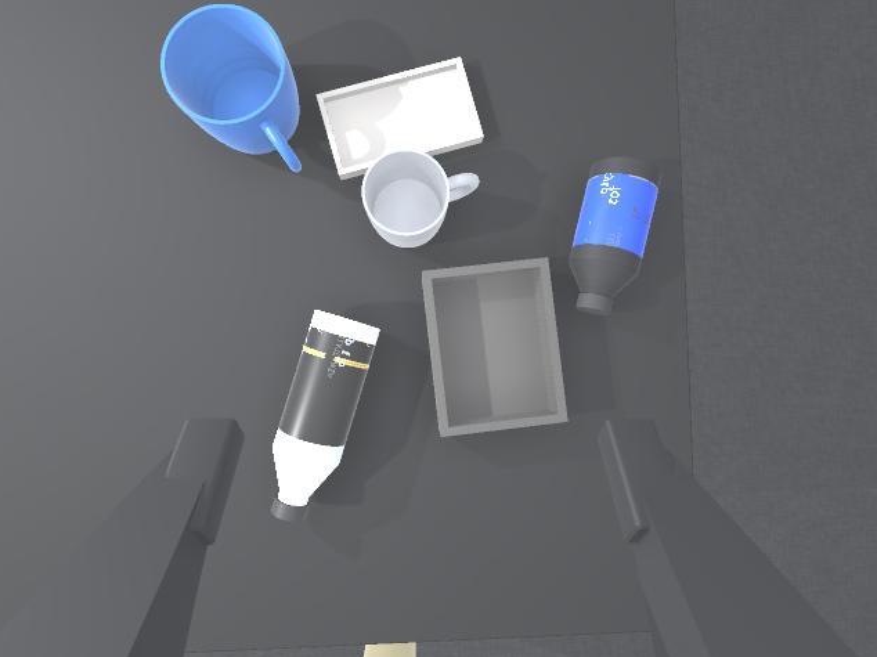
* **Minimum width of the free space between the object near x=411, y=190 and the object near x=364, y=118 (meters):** 0.013m
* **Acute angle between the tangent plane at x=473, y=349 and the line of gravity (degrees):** 90°
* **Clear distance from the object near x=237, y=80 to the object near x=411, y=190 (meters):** 0.060m
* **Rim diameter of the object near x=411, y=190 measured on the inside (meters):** 0.069m
